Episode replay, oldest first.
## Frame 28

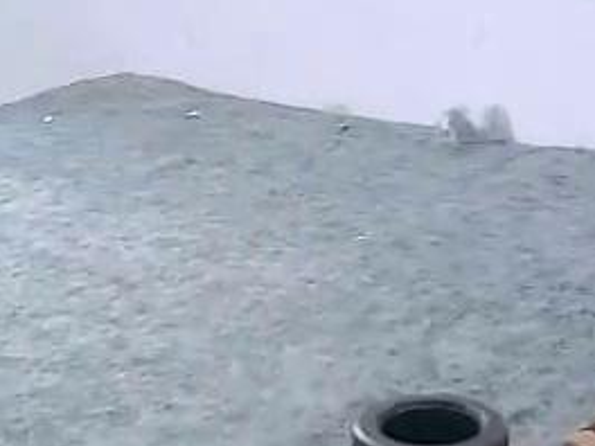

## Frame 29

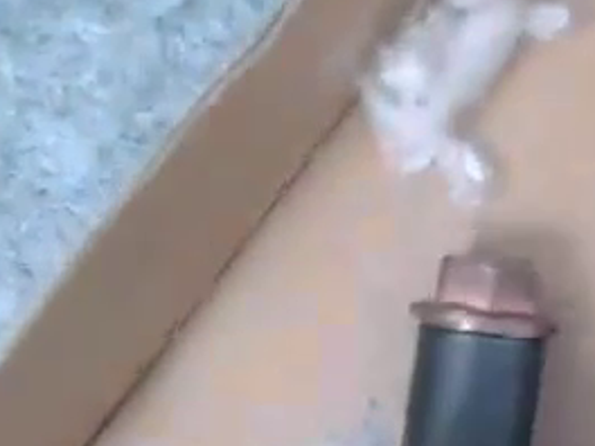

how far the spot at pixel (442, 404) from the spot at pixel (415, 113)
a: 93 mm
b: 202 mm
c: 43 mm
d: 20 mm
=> c
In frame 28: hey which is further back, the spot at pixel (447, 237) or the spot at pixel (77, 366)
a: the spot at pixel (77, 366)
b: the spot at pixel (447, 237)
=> b
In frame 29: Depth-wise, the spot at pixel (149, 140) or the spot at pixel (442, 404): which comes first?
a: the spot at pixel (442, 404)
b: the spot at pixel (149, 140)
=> a
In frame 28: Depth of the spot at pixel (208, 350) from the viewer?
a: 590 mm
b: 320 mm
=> b
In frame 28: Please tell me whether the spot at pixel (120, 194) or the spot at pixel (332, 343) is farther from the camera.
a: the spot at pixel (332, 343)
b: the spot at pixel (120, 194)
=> b
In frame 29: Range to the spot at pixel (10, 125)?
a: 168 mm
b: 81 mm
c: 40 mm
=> a
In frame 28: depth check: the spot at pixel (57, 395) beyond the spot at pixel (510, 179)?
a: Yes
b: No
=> b
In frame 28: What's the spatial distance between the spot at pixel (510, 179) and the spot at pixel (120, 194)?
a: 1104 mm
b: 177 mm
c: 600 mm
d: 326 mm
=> b
